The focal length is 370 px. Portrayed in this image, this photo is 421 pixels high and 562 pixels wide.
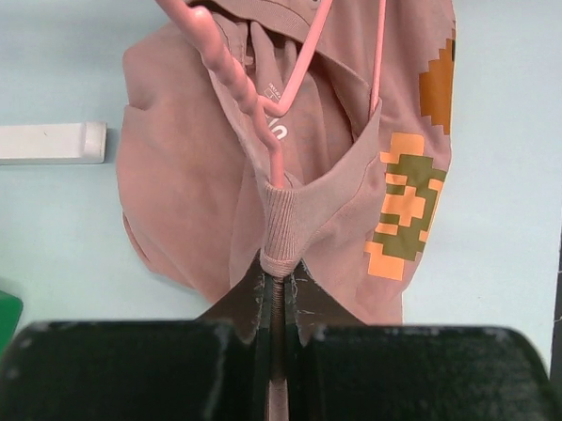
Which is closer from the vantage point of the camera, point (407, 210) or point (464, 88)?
point (407, 210)

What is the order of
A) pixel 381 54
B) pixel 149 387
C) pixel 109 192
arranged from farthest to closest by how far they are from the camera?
pixel 109 192
pixel 381 54
pixel 149 387

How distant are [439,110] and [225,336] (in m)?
0.244

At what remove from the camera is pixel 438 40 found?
9.25 inches

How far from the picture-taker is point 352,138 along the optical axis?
231 mm

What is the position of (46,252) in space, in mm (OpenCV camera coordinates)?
(-195, 35, 305)

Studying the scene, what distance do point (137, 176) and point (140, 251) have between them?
5.6 centimetres

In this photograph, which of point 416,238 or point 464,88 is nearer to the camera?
point 416,238

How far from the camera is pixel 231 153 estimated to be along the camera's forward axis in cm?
22.4

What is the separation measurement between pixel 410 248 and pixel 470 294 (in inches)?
2.26

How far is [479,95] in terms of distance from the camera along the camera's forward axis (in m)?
0.255

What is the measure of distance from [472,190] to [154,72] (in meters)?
0.222

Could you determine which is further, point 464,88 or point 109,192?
point 109,192

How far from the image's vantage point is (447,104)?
241mm

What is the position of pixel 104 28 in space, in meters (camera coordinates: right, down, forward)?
(-0.154, -0.159, 0.321)

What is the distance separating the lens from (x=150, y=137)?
22.2 cm

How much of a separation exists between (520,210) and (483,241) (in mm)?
32

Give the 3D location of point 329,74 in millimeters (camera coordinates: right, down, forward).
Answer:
(30, -83, 226)

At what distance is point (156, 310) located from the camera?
0.281m

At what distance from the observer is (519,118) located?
249mm

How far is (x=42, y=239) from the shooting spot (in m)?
0.307

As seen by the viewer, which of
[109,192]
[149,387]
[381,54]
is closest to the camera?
[149,387]

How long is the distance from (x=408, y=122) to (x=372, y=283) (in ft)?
0.346
